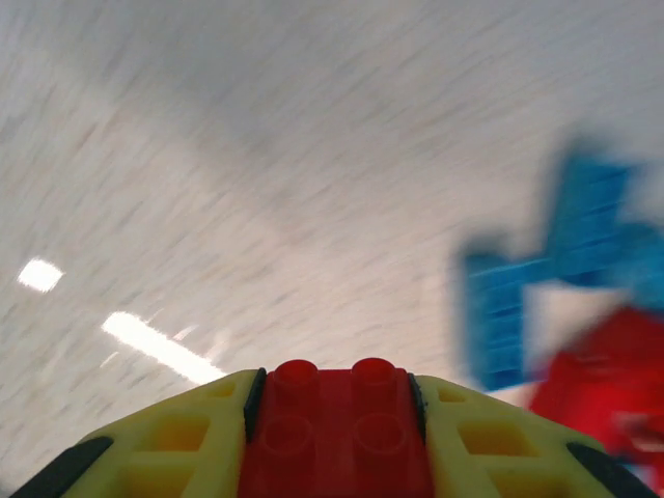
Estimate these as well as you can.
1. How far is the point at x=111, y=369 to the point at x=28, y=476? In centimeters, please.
6.2
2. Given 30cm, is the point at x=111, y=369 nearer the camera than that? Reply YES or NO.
YES.
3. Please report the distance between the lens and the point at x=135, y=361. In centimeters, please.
17.8
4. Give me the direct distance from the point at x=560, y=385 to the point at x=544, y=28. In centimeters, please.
17.8
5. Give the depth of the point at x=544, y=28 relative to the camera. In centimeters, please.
18.5
